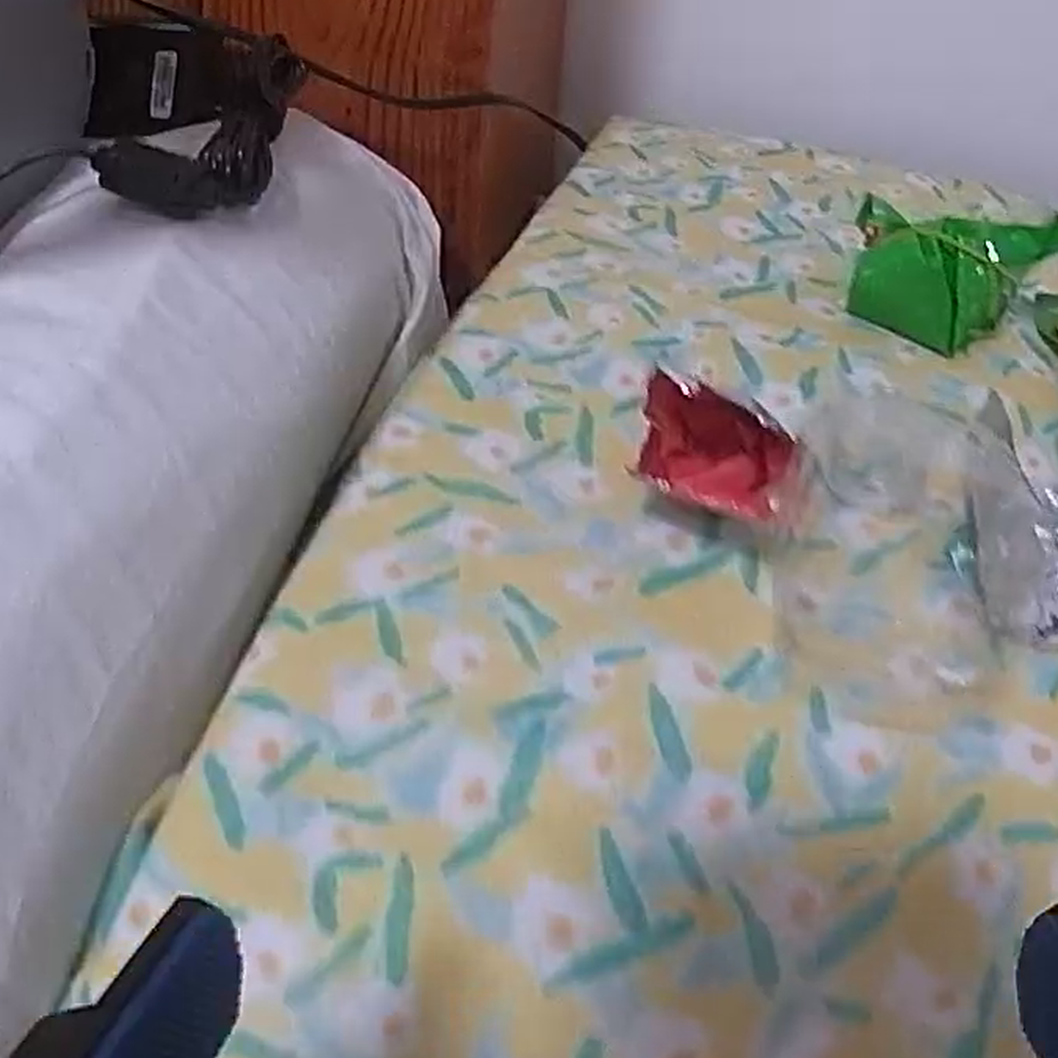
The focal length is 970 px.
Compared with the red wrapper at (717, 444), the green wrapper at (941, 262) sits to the right in the photo.
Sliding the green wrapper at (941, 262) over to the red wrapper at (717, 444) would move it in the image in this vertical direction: down.
